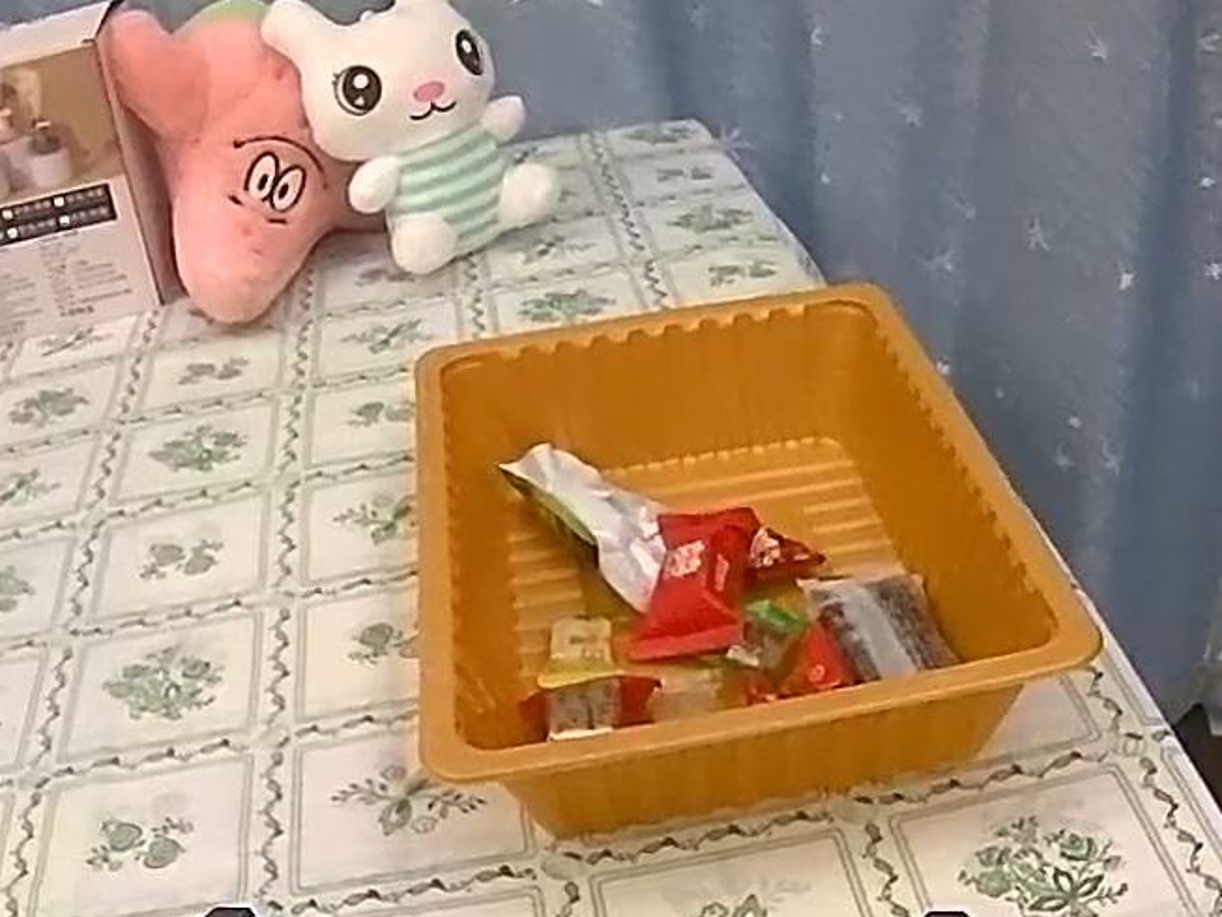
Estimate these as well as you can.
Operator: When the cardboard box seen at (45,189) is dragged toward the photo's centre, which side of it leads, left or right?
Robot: right
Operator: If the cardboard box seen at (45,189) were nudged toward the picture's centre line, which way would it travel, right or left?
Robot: right
